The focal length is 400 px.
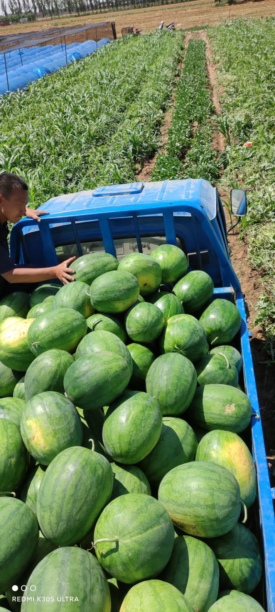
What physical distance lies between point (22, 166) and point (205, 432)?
10377 mm

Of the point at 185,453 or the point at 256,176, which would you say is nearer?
the point at 185,453

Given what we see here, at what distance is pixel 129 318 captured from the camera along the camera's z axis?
280 centimetres

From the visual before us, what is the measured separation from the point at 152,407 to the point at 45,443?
1.84 ft

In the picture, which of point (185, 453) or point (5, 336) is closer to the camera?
point (185, 453)

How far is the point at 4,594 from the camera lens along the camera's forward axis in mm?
1664

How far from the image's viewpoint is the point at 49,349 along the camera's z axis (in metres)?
2.52

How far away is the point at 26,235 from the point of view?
395 centimetres

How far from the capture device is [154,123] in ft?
49.5

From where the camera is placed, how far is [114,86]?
19.6 meters

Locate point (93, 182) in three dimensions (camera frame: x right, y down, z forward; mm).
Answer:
(-1046, -2934, 9508)

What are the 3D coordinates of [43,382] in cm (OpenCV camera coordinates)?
(-54, 44, 229)

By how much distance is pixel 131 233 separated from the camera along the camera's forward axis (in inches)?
148

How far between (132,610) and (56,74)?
2862 centimetres

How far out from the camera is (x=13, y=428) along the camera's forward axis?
213cm

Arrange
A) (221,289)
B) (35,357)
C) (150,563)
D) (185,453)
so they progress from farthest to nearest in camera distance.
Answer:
1. (221,289)
2. (35,357)
3. (185,453)
4. (150,563)

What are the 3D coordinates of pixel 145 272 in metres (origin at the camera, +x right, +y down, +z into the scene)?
(0.06, -0.26, 3.05)

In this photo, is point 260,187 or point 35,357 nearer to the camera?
point 35,357

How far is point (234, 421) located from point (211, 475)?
619mm

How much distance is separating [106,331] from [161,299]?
2.23ft

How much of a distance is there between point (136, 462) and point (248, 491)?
1.99ft

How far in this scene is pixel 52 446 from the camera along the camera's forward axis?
75.8 inches

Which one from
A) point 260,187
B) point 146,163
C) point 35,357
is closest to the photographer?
point 35,357
